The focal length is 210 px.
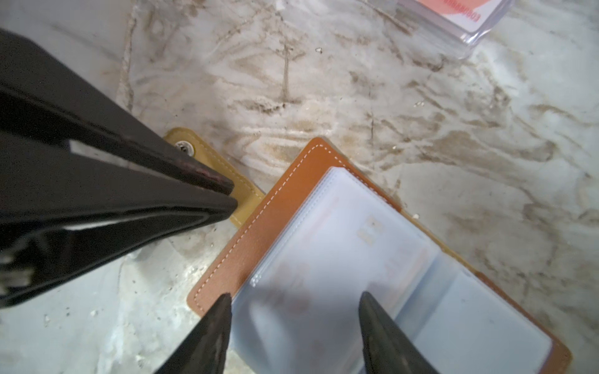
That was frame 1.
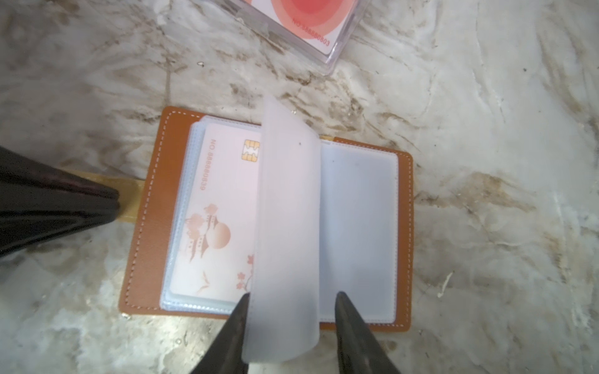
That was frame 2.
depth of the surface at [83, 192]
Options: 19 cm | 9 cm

9 cm

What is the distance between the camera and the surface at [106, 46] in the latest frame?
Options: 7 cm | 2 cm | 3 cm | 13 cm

13 cm

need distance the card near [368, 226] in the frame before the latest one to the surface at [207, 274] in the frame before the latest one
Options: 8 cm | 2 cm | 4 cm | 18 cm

8 cm

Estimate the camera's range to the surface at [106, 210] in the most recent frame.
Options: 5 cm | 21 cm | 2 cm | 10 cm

10 cm

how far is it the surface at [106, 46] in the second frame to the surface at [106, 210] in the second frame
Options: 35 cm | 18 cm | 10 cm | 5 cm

10 cm

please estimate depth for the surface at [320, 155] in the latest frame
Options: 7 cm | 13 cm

13 cm

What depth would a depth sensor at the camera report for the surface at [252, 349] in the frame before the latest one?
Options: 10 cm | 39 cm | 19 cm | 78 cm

10 cm

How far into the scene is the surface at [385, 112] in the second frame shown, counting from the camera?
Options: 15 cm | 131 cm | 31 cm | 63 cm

15 cm

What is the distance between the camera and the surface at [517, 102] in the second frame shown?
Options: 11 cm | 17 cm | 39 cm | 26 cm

17 cm

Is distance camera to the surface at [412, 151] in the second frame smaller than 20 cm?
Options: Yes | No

Yes

